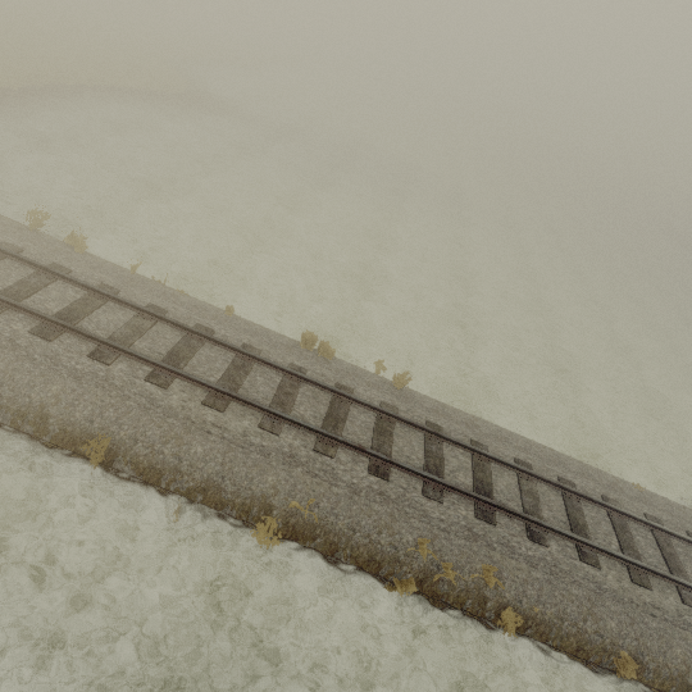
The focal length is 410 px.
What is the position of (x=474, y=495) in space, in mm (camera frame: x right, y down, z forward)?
(3162, 3663, 10148)

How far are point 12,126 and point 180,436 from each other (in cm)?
1824

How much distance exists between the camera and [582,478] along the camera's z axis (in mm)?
12586

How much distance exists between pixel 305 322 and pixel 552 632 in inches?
448

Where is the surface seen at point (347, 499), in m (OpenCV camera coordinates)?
(0.04, 3.44, 9.26)

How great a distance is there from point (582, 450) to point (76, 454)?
1637 cm

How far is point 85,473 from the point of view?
8468 mm

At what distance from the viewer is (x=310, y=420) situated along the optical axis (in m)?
10.4

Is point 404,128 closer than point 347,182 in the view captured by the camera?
No

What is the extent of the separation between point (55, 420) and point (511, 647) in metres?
10.9

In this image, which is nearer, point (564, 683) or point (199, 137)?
point (564, 683)

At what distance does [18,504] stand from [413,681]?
8.43 m

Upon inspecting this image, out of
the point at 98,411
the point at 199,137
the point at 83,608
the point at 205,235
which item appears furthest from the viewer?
the point at 199,137

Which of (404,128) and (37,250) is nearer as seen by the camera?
(37,250)

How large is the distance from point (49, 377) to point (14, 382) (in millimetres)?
606

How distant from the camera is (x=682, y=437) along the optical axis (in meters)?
19.2

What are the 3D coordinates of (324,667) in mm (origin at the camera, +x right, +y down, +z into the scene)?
(-401, 6034, 7792)

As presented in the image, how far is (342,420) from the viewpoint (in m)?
10.7

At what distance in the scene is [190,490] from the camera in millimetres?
8573

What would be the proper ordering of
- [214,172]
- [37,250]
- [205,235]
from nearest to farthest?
1. [37,250]
2. [205,235]
3. [214,172]
